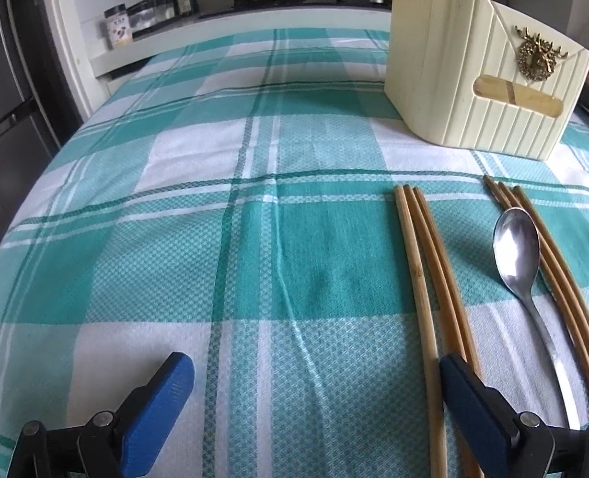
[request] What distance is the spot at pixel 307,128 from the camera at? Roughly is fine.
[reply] 22 cm.
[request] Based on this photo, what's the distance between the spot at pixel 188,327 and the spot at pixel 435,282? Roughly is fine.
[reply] 11 cm.
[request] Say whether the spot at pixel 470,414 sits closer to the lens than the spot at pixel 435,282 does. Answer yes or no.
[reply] Yes.
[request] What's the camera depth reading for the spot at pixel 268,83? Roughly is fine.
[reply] 30 cm.
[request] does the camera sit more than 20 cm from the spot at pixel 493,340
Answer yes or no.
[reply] No.
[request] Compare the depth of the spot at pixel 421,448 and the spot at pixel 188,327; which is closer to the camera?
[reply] The spot at pixel 421,448.
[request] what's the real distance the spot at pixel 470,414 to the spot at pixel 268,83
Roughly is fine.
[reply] 33 cm.
